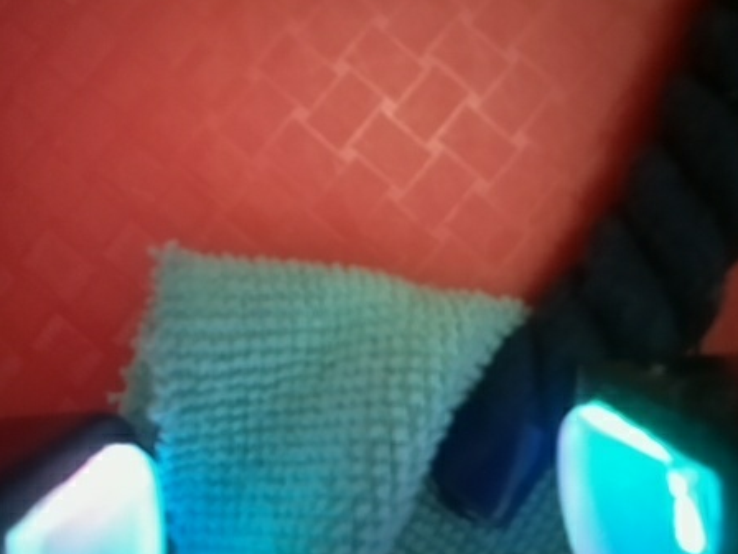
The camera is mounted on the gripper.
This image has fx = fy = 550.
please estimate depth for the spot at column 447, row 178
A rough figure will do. Around 73 millimeters.
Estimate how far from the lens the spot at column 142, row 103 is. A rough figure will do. Looks like 71 millimeters.
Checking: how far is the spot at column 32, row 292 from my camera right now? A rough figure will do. It's 73 millimeters away.
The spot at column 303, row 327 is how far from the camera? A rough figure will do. Close to 66 millimeters.
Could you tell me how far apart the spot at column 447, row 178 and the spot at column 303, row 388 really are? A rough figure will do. Around 33 millimeters.
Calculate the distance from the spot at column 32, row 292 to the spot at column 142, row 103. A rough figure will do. About 30 millimeters.
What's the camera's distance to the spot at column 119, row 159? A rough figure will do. I'd say 72 millimeters.
